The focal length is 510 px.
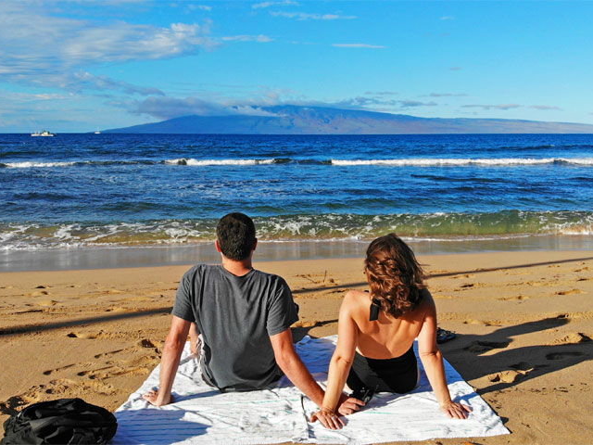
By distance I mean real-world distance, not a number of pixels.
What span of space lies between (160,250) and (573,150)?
44673mm

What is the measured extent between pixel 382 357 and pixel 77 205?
13.6 m

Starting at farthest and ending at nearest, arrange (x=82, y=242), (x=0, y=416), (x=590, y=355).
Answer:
(x=82, y=242), (x=590, y=355), (x=0, y=416)

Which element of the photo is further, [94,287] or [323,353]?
[94,287]

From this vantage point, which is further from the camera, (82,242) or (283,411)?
(82,242)

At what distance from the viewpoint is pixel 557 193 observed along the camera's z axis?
18.5 meters

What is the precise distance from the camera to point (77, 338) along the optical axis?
16.3ft

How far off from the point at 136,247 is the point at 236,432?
24.9 ft

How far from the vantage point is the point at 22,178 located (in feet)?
70.1

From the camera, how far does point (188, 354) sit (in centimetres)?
448

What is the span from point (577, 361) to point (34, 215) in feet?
42.9

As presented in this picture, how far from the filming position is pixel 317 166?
29.0 m

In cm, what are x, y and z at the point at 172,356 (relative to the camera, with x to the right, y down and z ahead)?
(-83, 90, 342)

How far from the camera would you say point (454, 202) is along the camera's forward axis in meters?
16.5

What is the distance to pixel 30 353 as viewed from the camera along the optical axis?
456 centimetres

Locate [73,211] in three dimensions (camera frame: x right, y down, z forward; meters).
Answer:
(-6.15, -0.29, 14.05)

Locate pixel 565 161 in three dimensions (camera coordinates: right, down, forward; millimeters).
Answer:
(17354, -3912, 32401)

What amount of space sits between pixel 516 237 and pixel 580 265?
3286mm

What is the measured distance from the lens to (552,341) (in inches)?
187

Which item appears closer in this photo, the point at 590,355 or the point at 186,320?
the point at 186,320

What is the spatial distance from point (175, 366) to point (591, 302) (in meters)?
5.03

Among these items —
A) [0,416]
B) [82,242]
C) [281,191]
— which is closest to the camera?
[0,416]

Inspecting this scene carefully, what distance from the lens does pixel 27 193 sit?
17072 mm
